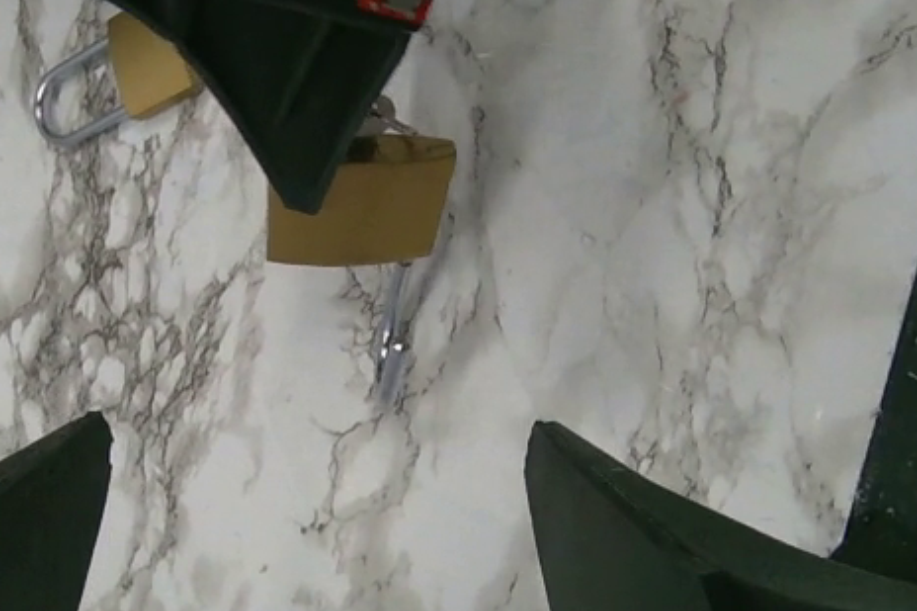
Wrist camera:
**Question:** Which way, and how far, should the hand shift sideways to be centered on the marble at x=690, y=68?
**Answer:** It's 13.9 cm to the right.

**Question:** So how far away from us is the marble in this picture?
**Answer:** Roughly 29.9 cm from the viewpoint.

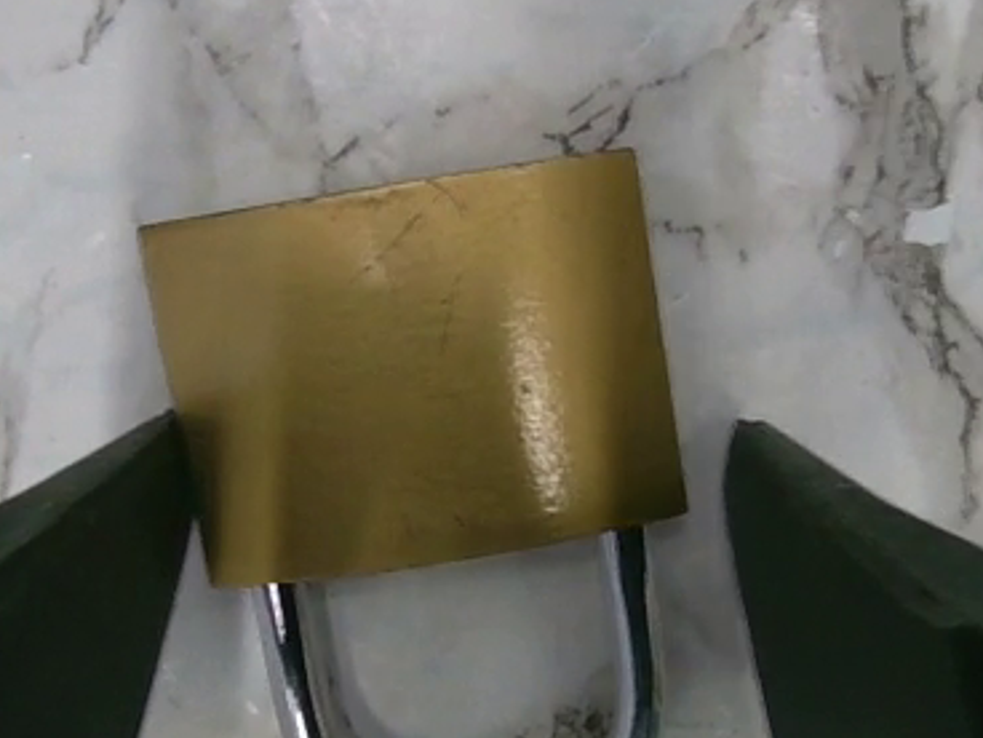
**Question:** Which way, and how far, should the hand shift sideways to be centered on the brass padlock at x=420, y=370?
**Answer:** It's 0.5 cm to the left.

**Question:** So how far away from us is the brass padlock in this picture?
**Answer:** Roughly 13.4 cm from the viewpoint.

